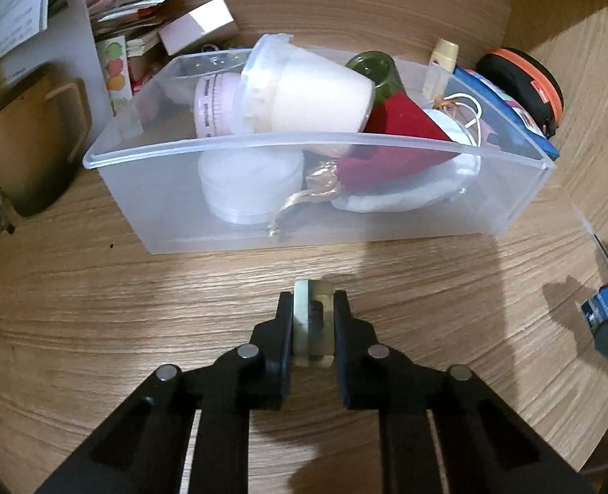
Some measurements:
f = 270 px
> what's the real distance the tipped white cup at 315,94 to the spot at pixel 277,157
approx. 47 mm
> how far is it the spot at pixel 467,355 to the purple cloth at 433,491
There isn't a purple cloth in this view.
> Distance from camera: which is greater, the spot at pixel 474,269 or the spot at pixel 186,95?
the spot at pixel 186,95
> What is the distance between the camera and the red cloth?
approx. 142 mm
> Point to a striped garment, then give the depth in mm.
I'd need a view that shows the striped garment, and this one doesn't.
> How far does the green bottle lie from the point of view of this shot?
approx. 153 mm
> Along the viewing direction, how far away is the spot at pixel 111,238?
approx. 148 mm
